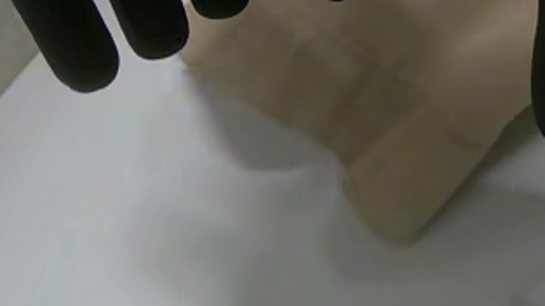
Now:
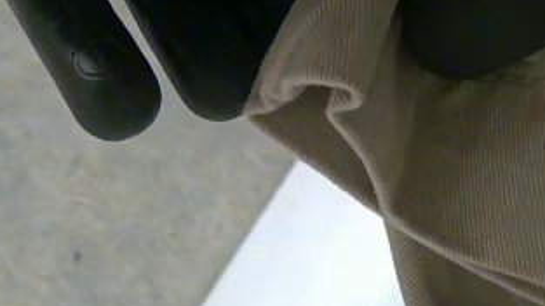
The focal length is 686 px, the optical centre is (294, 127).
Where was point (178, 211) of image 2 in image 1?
out of view
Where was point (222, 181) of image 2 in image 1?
out of view
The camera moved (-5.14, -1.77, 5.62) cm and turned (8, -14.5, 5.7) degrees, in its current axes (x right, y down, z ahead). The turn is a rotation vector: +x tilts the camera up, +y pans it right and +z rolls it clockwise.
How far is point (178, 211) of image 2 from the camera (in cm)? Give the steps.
Same point in image 1: out of view, so can't triangulate
Depth ≈ 53.4 cm
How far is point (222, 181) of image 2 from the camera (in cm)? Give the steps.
Same point in image 1: out of view, so can't triangulate
Depth ≈ 54.9 cm
